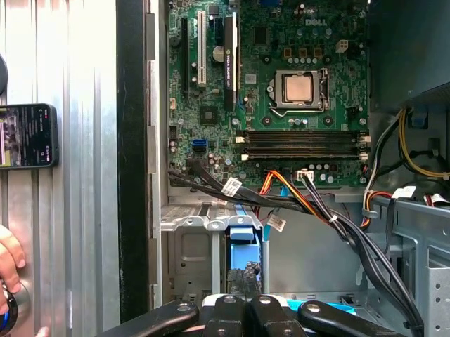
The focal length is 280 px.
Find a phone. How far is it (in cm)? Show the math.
Pixel: (29, 126)
Edge pixels: (26, 104), (29, 167)
Apparent size = √((29 − 26)² + (167 − 104)²) = 63 px
True size ≈ 7.8 cm
Distance = focal length × true size ÷ apparent size = 280 × 7.8 ÷ 63 = 34.7 cm
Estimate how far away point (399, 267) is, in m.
0.347
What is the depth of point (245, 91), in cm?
33.9
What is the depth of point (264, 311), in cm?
10.2
